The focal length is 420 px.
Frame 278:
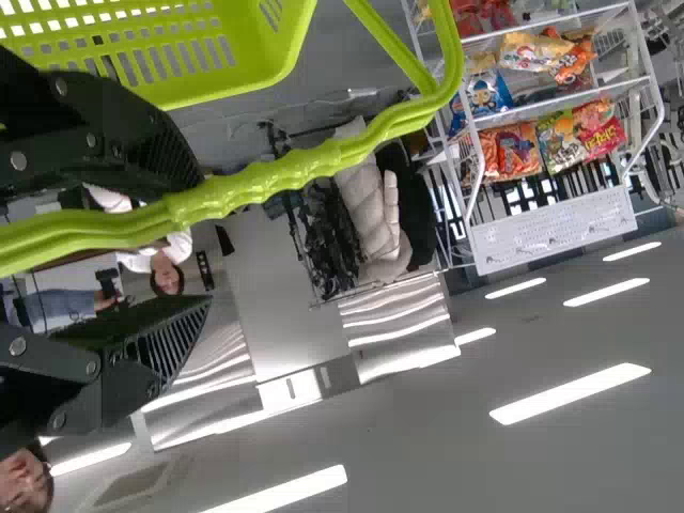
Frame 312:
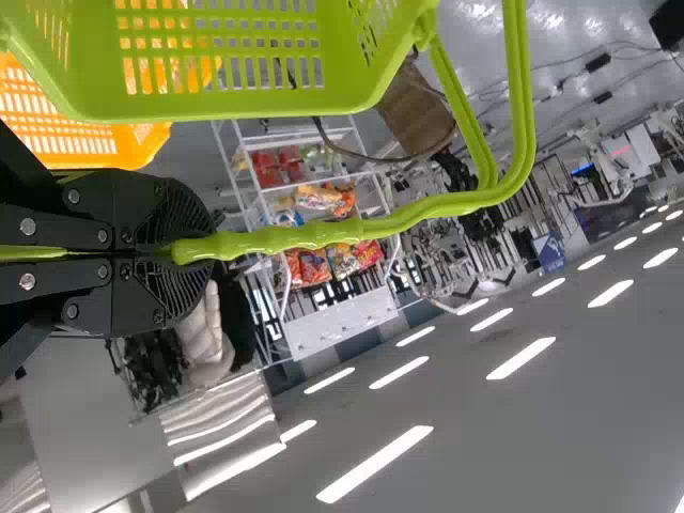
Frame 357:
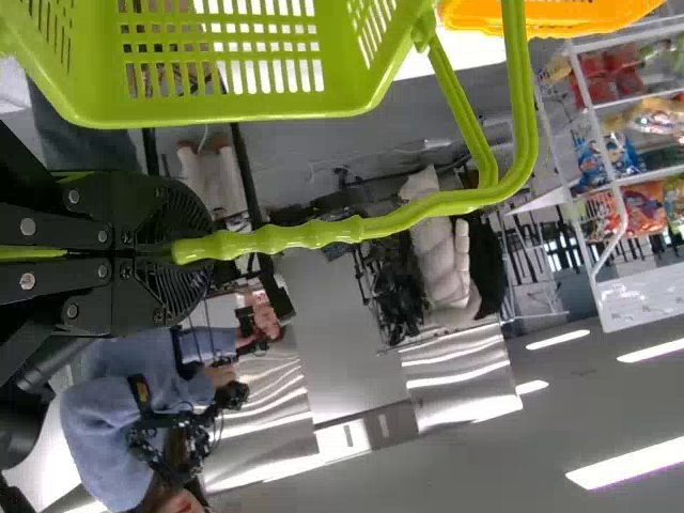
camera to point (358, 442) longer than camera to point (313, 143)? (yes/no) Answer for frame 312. yes
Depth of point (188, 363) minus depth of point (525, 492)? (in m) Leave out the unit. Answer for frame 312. 1.26
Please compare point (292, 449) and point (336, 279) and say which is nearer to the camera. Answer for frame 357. point (292, 449)
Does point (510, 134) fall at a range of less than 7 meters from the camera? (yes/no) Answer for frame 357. yes
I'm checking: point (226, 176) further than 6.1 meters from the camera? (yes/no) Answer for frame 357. no
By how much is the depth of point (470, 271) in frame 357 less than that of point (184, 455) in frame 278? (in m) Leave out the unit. 0.58
